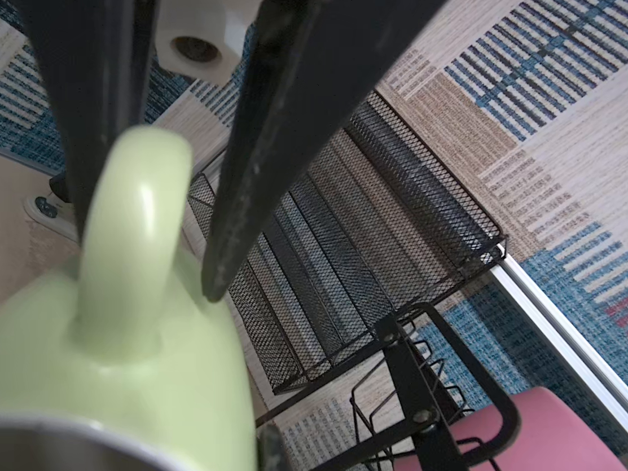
### Find the depth of the spot at pixel (x=162, y=400). Answer in centimetres.
I'd estimate 6.6 cm.

### What's the 3D distance the spot at pixel (x=213, y=440) to the spot at pixel (x=162, y=400)? Answer in centimetres.
Best guess: 1.2 cm.

### I need the actual distance from the spot at pixel (x=268, y=439) to the spot at pixel (x=359, y=177), not the on-screen one. Answer in centimetres.
Estimated: 58.5 cm.

### Judging by depth only, is the spot at pixel (x=118, y=241) nearer to the viewer than the spot at pixel (x=593, y=203)?
yes

### which of the spot at pixel (x=599, y=147) and the spot at pixel (x=213, y=440) does the camera see from farther away
the spot at pixel (x=599, y=147)

### Can you tell how far the spot at pixel (x=359, y=177) is from the camera? Answer in centimetres.
Looks like 65.1 cm.

### Work out how far the spot at pixel (x=268, y=439) is from the camera's viewpoint. Answer in centimetres.
Somewhere near 8.7 cm.

